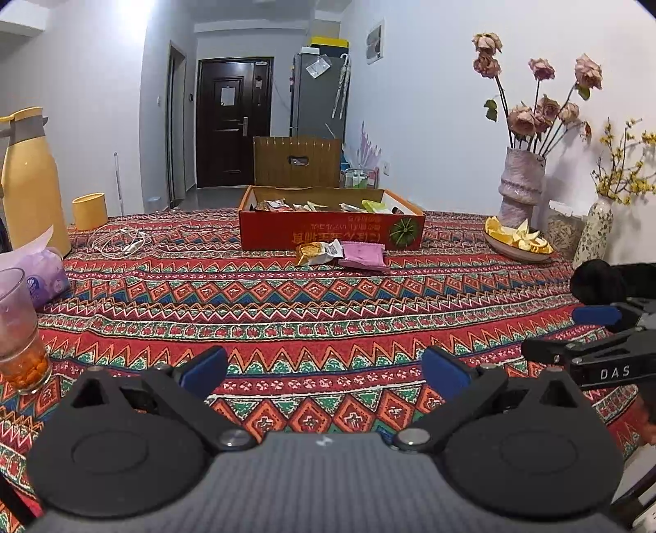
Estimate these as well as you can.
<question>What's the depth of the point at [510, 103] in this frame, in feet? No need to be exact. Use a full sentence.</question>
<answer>The point at [510, 103] has a depth from the camera of 3 feet.</answer>
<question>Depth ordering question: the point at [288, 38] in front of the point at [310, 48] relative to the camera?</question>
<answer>No</answer>
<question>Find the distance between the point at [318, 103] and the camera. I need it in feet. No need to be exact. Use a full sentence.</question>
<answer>The point at [318, 103] is at a depth of 9 feet.</answer>
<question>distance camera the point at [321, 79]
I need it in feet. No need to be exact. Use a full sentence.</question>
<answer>The point at [321, 79] is at a depth of 9 feet.</answer>
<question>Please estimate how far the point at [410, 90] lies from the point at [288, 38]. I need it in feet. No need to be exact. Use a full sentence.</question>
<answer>The straight-line distance between the point at [410, 90] and the point at [288, 38] is 11 feet.</answer>
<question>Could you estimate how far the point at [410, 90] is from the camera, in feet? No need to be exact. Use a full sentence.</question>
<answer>The distance from the camera to the point at [410, 90] is 5 feet.</answer>
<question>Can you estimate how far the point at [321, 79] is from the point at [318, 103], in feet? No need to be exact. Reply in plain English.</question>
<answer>Straight-line distance, the point at [318, 103] to the point at [321, 79]: 1 foot.</answer>
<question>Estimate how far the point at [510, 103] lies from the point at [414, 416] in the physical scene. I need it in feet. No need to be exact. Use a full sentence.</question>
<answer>The actual distance between the point at [414, 416] and the point at [510, 103] is close to 4 feet.</answer>
